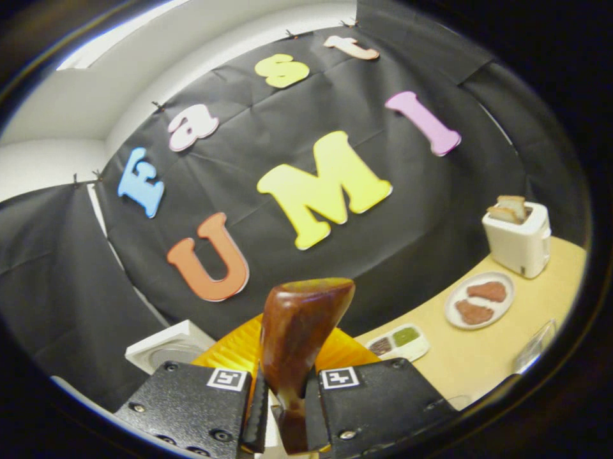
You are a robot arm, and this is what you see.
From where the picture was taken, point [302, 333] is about two inches away.
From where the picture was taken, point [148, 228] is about twenty-five inches away.
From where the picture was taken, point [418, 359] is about thirteen inches away.
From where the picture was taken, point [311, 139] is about twenty-six inches away.
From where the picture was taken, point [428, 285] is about twenty-four inches away.
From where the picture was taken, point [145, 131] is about twenty-five inches away.
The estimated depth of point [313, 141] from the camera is twenty-six inches.
